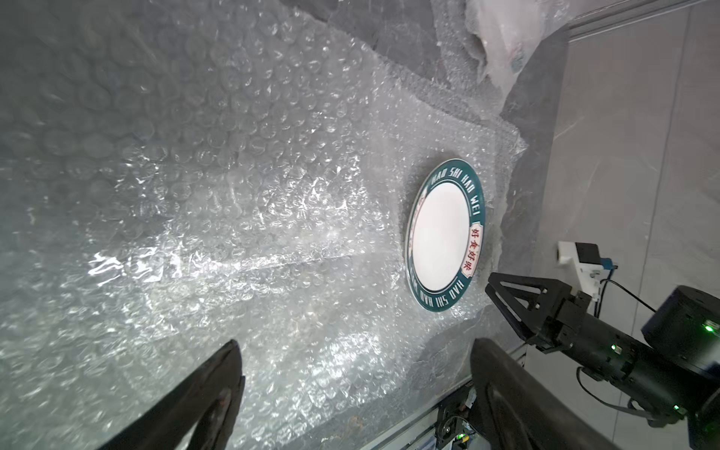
The range from the camera to point (352, 15) is 203 millimetres.
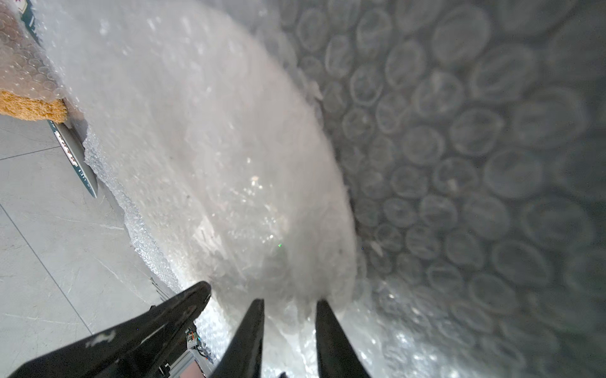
The range from the camera to point (414, 187) is 59 millimetres.
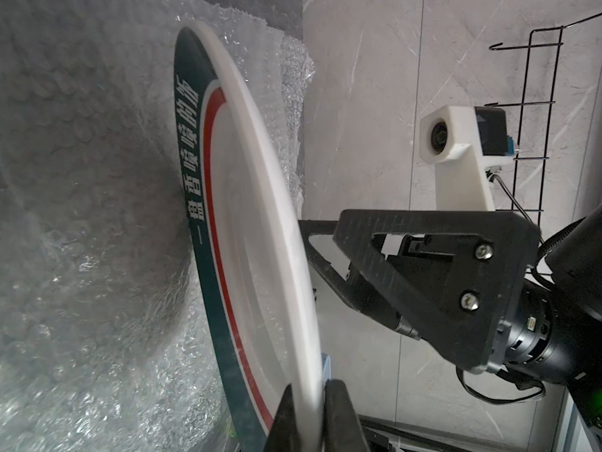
The range from the camera to point (557, 252) is 192 millimetres.
